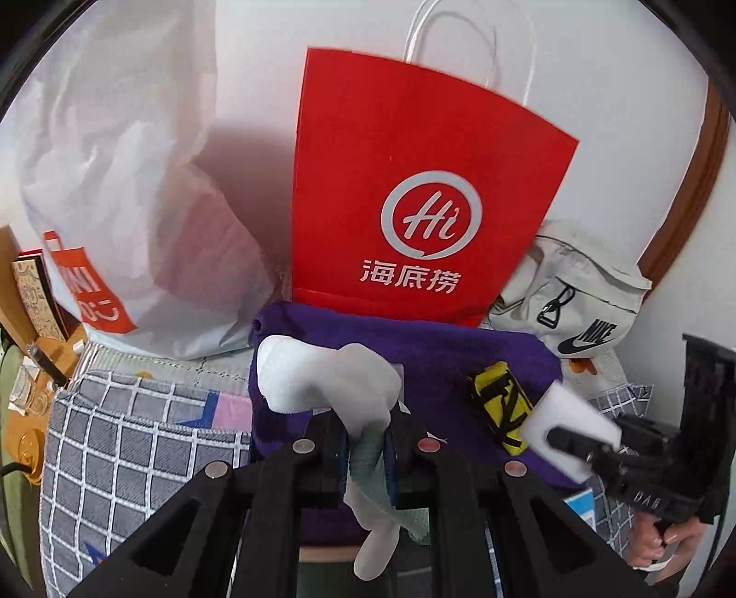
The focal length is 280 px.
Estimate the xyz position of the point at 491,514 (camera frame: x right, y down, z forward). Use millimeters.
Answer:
(36, 55, 61)

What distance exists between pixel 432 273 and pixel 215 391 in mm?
237

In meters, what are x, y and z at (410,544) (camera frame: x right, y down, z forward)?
(0.040, 0.191, 0.182)

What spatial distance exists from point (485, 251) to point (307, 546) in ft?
0.90

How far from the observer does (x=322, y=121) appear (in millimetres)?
154

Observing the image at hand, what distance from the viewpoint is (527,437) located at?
178 millimetres

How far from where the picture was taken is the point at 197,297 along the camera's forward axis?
186mm

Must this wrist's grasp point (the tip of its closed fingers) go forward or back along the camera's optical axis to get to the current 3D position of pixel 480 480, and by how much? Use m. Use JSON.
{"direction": "back", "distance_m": 0.065}

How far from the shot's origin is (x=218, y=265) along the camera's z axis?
0.641ft

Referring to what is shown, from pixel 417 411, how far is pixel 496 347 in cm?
13.1

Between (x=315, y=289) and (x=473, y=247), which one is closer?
(x=473, y=247)

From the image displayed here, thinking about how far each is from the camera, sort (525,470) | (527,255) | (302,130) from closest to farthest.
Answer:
(525,470), (302,130), (527,255)

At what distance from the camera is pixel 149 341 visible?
0.19 m

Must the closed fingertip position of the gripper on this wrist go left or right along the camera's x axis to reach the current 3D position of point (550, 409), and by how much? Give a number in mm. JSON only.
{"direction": "right", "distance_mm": 135}

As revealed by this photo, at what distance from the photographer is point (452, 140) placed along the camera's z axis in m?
0.16

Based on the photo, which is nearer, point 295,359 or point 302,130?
point 295,359

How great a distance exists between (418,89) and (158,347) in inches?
11.52

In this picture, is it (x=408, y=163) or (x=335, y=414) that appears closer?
(x=335, y=414)

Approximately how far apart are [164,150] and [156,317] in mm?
121

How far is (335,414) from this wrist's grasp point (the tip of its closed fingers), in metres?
0.04

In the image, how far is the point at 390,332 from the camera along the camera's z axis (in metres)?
0.29

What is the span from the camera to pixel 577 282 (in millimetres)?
277

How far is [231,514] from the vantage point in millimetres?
56

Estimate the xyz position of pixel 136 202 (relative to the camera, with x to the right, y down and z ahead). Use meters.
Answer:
(-0.123, -0.064, 0.106)

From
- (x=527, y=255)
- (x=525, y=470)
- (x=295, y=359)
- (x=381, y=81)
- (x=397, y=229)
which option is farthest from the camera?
(x=527, y=255)

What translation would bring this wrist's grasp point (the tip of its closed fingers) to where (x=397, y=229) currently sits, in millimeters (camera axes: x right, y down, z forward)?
(28, -108, 91)

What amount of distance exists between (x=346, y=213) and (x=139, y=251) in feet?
0.50
